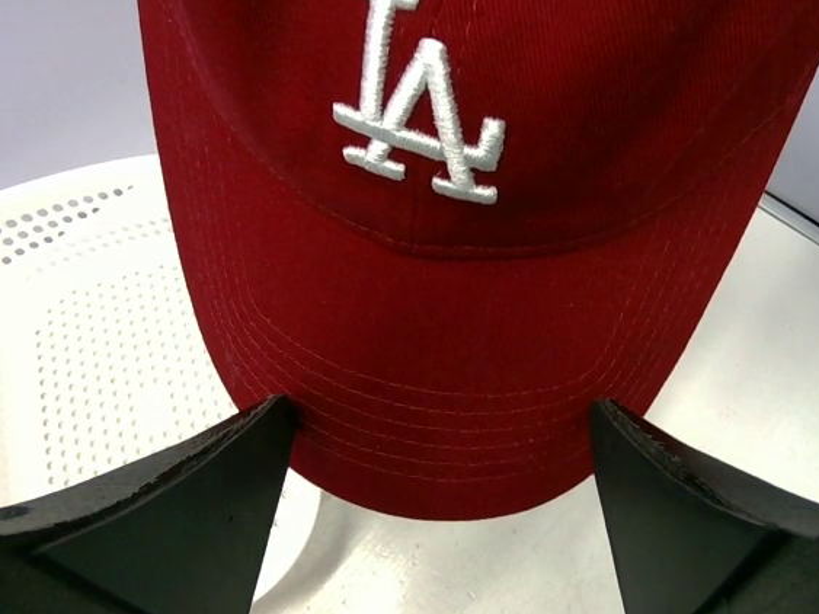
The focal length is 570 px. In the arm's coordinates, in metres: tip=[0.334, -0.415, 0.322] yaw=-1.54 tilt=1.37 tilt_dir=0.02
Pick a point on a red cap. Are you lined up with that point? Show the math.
Red cap: at (463, 205)
Going straight down, the gripper lands at: (443, 408)
Offset right in the picture ≈ 0.003 m
Offset up in the picture ≈ 0.020 m
Picture right, in the arm's axes = (cos(yaw), sin(yaw)) = (cos(-1.54), sin(-1.54)) = (0.031, -1.000)
Picture up, in the arm's axes = (-sin(yaw), cos(yaw)) = (1.000, 0.031)
Move = offset right · picture right + offset up · picture up = 0.003 · (0.031, -1.000) + 0.020 · (1.000, 0.031) = (0.020, -0.002) m
Goal = tip + move = (0.334, -0.415) + (0.020, -0.002) = (0.354, -0.417) m
Length of the move = √(0.020² + (-0.002)²) = 0.02010 m
Lined up (within 0.02 m)? 0.02010 ≥ 0.02, so no
